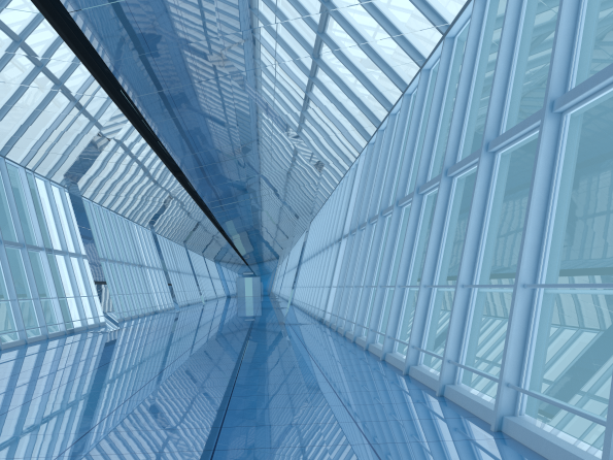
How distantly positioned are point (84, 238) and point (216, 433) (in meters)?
19.4

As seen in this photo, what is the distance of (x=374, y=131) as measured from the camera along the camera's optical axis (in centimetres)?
2101

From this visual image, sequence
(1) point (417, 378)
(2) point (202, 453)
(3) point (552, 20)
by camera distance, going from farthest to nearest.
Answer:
(3) point (552, 20) > (1) point (417, 378) > (2) point (202, 453)

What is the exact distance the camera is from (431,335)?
1985 centimetres

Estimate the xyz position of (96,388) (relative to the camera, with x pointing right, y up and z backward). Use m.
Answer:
(-2.34, -1.69, -10.19)

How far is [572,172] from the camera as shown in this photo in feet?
88.7

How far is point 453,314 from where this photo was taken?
852 centimetres

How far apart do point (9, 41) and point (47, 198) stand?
1610cm

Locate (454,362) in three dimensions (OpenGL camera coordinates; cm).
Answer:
(130, -111, -830)

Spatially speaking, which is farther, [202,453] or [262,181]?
[262,181]

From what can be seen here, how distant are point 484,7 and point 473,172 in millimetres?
12307

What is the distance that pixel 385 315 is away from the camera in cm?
2198

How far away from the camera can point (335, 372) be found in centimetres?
1100

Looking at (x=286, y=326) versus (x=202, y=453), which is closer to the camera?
(x=202, y=453)

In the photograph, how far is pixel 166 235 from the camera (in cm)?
5664

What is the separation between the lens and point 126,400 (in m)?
8.96

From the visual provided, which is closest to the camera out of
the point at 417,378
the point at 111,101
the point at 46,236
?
the point at 417,378

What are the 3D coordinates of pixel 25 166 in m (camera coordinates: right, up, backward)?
(-7.75, 1.70, -23.92)

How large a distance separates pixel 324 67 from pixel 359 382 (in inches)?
196

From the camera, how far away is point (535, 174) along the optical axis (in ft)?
21.7

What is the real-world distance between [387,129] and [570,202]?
9.56 m

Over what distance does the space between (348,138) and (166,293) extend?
80.3 ft
